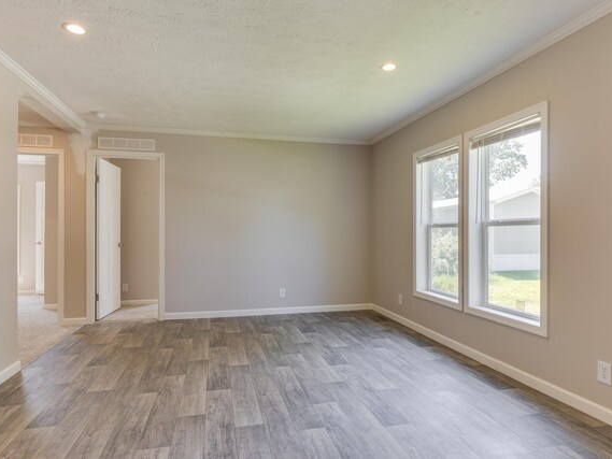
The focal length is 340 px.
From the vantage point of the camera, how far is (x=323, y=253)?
4916 millimetres

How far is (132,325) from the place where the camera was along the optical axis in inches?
163

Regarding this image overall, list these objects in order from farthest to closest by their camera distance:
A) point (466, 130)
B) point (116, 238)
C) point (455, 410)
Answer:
point (116, 238), point (466, 130), point (455, 410)

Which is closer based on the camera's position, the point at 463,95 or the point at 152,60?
the point at 152,60

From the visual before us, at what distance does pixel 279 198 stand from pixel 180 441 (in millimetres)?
3350

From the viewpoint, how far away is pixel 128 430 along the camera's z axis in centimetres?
193

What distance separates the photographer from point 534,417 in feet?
6.93

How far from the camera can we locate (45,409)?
7.06 ft

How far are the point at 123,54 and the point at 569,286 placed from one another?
354 cm

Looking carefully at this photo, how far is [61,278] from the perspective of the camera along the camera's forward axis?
4.07 metres

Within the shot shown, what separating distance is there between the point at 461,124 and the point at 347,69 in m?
1.25

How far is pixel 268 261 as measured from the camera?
15.4 ft

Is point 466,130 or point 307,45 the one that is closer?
point 307,45

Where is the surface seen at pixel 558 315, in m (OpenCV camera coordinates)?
(1.72, 0.59, 2.34)

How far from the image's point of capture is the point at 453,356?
10.3ft

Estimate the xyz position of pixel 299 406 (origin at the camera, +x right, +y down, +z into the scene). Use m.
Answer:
(-0.05, 1.18, 2.23)

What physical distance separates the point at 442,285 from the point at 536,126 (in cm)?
182

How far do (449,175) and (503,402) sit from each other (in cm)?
216

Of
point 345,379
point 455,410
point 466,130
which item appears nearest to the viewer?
point 455,410

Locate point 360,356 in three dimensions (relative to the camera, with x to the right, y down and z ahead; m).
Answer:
(0.51, 1.19, 3.16)

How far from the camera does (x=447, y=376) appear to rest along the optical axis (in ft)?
8.89

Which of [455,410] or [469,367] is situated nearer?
[455,410]

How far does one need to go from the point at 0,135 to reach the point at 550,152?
3.99 m
